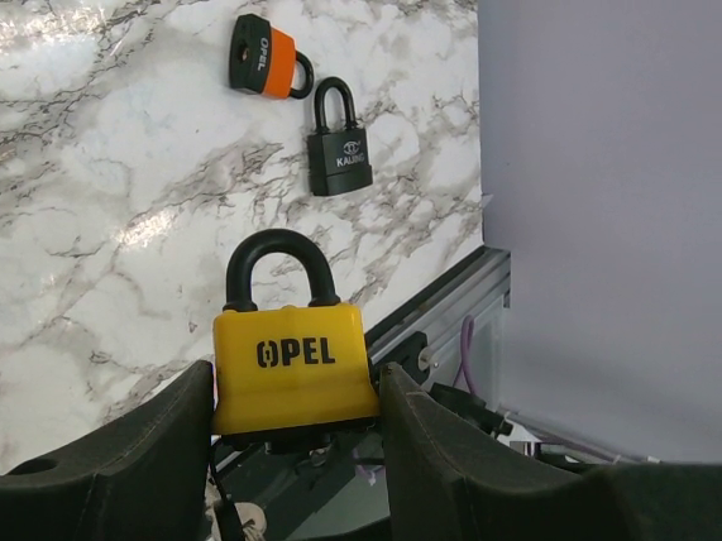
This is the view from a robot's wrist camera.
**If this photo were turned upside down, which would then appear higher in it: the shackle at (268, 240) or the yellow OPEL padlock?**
the yellow OPEL padlock

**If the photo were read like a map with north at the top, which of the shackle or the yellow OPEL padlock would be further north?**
the shackle

